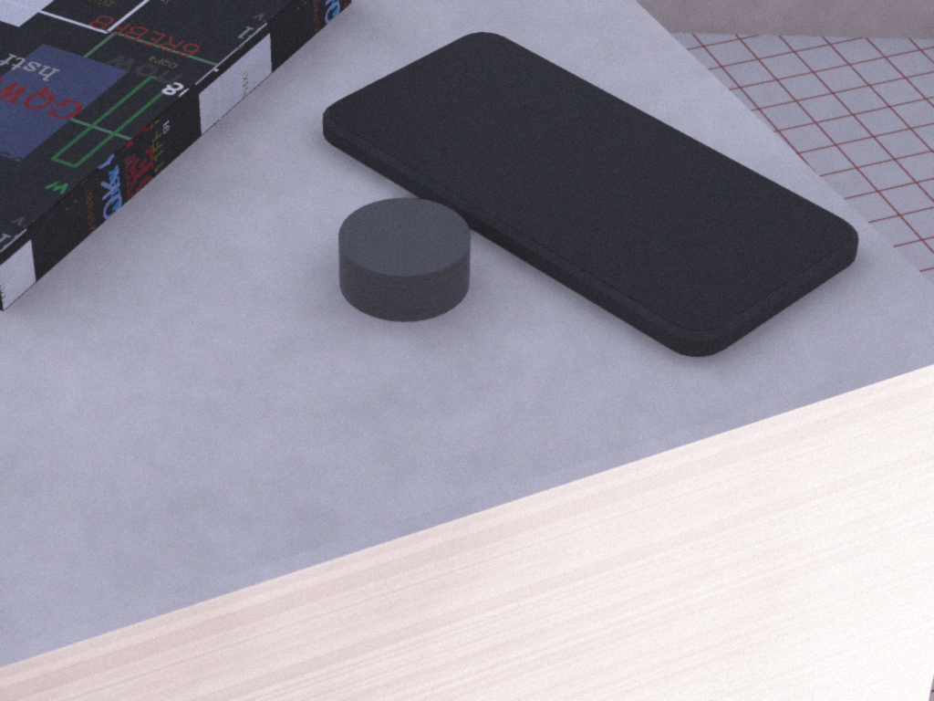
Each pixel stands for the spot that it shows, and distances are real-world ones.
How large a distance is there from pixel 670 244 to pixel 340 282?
0.089 metres

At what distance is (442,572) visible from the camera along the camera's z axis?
58.3cm

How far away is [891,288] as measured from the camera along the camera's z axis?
64.8cm

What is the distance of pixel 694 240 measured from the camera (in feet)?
2.130

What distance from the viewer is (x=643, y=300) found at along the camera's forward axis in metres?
0.628

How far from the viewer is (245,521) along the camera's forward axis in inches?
22.55

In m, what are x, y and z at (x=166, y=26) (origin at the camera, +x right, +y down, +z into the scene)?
(-0.088, -0.095, 0.711)

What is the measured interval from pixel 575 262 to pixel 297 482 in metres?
0.105

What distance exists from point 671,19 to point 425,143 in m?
2.736

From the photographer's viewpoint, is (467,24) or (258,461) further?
(467,24)

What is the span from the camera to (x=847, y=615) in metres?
0.670

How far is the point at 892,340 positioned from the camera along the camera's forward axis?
630 millimetres

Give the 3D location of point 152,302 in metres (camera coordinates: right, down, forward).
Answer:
(-0.083, -0.013, 0.638)

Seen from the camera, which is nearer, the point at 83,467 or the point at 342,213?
the point at 83,467

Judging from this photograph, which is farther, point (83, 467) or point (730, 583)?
point (730, 583)

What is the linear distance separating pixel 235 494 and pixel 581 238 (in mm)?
127

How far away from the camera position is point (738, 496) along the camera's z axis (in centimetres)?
61.7

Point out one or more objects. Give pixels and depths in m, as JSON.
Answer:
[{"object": "phone", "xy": [594, 192], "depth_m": 0.666}]
